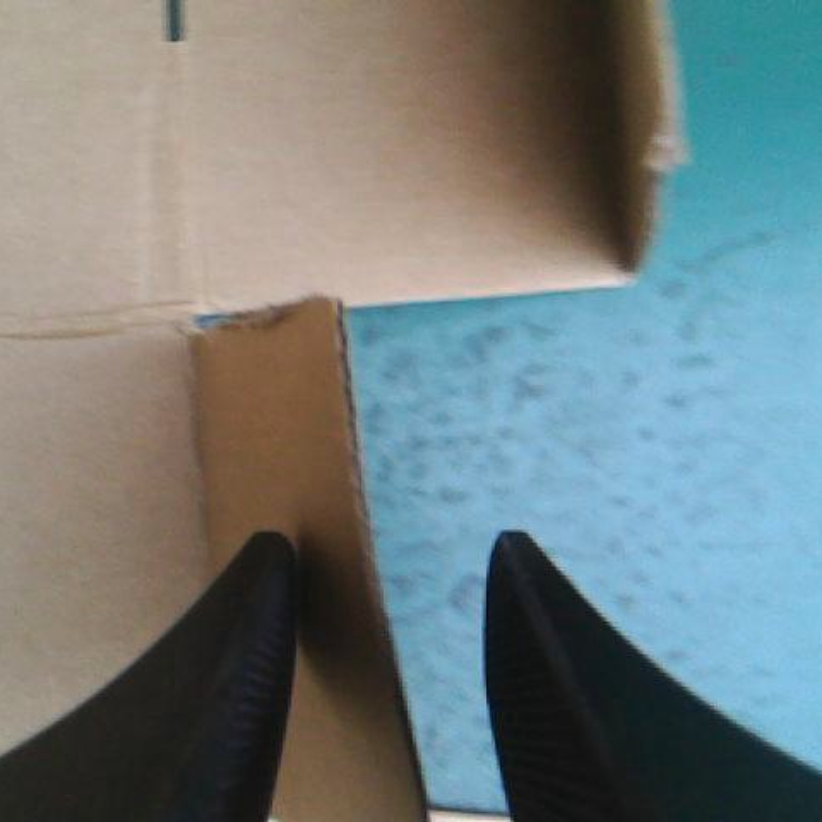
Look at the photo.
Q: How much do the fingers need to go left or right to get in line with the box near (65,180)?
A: 6.7cm left.
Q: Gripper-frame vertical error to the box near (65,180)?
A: 4.8cm up.
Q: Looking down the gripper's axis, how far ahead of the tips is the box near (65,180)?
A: Approx. 7.8cm.
